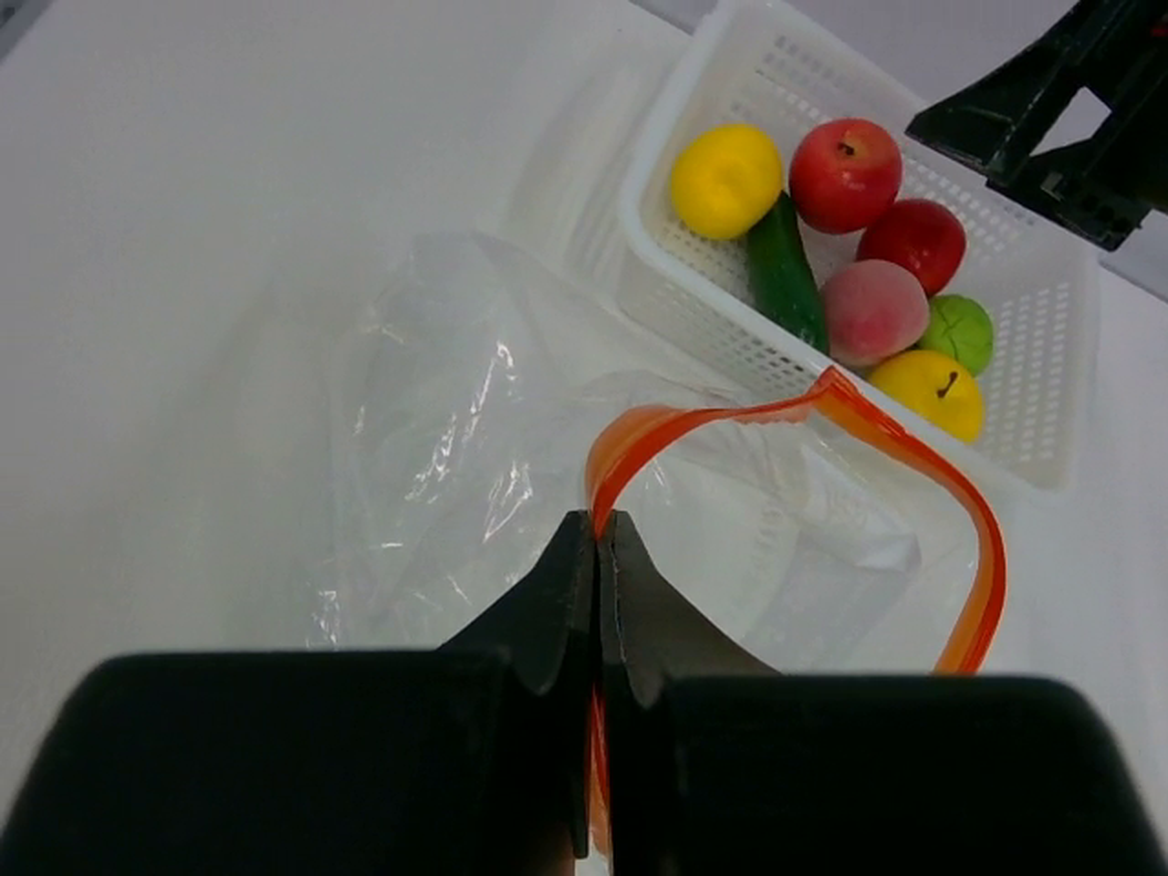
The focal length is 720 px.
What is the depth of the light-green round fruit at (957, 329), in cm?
52.3
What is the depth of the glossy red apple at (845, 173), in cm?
49.1
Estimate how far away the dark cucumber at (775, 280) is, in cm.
48.4
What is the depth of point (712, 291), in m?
0.39
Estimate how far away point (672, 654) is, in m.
0.08
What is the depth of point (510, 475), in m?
0.42
